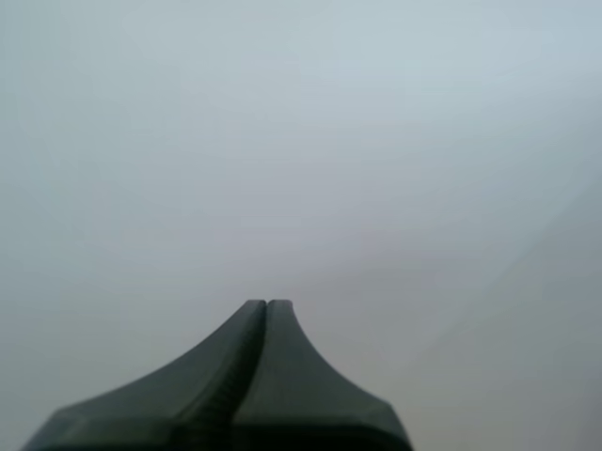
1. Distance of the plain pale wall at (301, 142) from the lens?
~39.5 cm
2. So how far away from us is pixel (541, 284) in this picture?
~49.0 cm
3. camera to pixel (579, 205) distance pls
~47.9 cm
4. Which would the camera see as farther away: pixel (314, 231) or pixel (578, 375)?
Pixel (578, 375)
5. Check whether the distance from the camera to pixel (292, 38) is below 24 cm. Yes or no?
No
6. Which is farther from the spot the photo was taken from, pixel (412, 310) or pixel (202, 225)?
Pixel (412, 310)
